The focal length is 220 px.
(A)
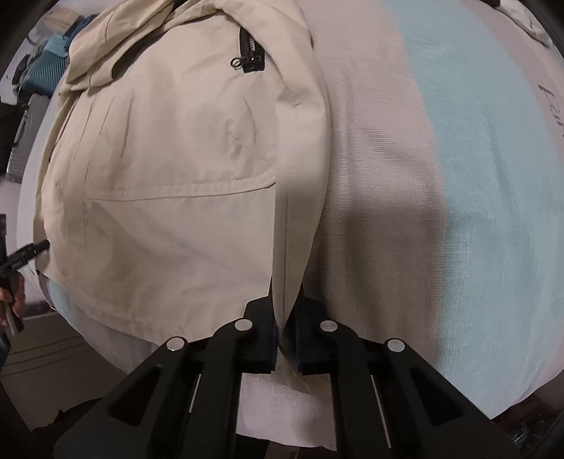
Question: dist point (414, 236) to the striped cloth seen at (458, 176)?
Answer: around 5.7 centimeters

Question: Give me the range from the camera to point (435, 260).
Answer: around 11.9 centimeters

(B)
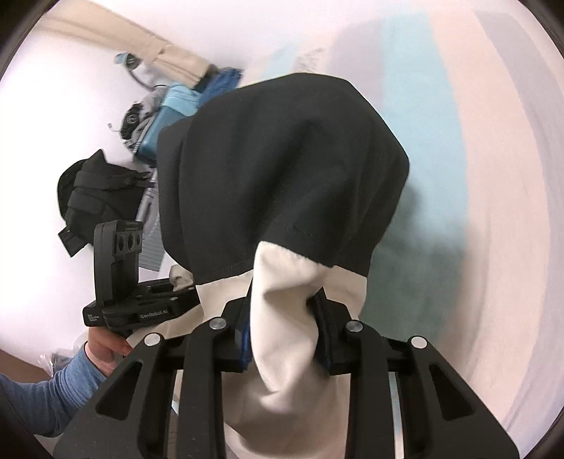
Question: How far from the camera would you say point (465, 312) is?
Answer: around 19.3 centimeters

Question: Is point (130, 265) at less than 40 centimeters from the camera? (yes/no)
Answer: yes

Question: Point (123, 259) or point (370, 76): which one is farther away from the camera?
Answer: point (370, 76)

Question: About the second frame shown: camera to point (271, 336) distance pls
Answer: around 7.6 centimeters

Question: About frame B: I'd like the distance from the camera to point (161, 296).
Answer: around 16.6 centimeters

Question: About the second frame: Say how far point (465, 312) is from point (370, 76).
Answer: around 49.7 centimeters

